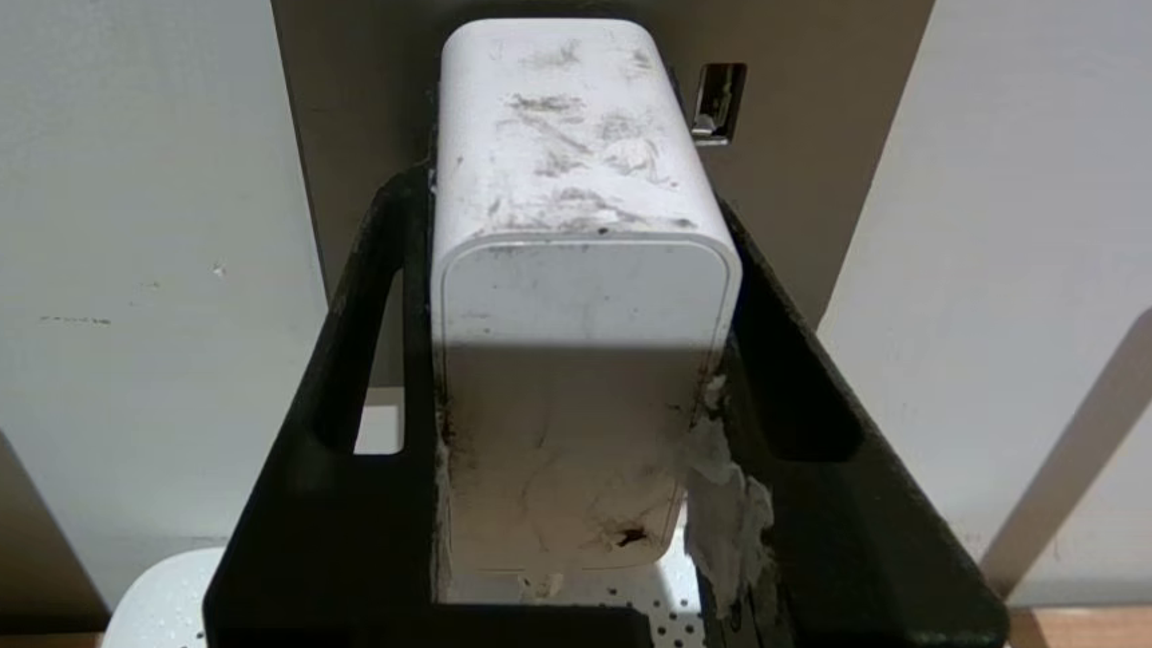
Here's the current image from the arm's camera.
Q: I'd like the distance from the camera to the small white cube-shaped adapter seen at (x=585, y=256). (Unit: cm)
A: approximately 9.0 cm
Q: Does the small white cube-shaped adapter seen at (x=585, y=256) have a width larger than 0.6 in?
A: yep
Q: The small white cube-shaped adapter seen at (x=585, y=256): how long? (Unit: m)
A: approximately 0.074 m
